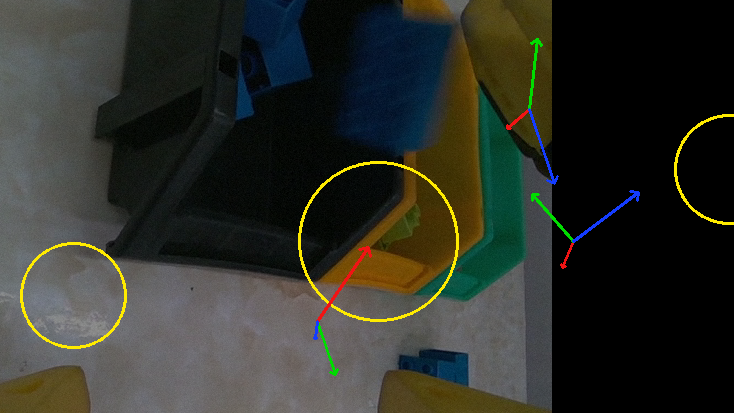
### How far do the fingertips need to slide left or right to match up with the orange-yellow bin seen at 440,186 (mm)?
145mm right

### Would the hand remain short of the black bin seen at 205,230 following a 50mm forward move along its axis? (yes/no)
yes

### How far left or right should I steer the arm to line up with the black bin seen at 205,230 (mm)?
11mm left

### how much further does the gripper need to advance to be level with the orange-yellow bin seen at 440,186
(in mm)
216mm

